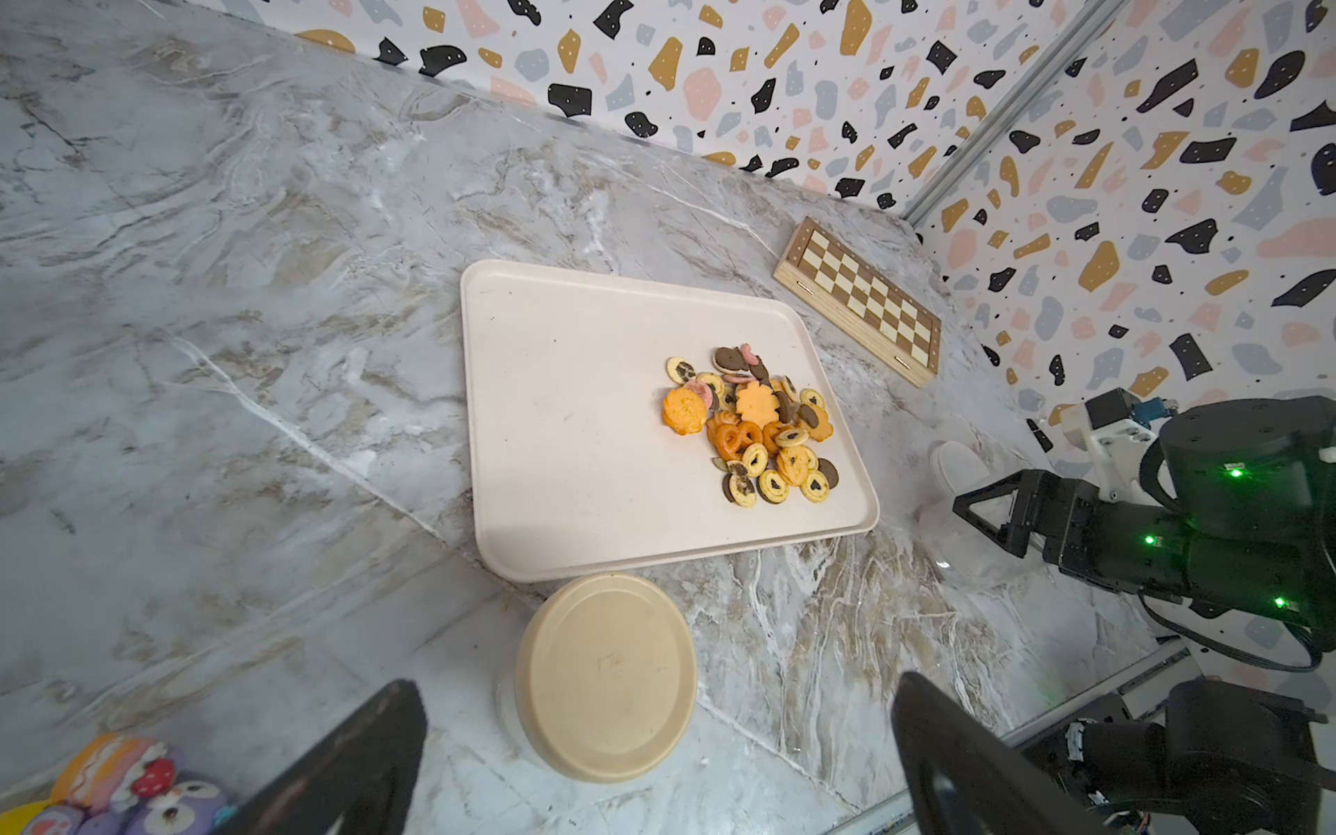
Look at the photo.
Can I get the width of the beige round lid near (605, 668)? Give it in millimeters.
I'd estimate 81 millimeters.
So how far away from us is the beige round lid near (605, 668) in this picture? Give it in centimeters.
The camera is 20.4 centimeters from the beige round lid near (605, 668).
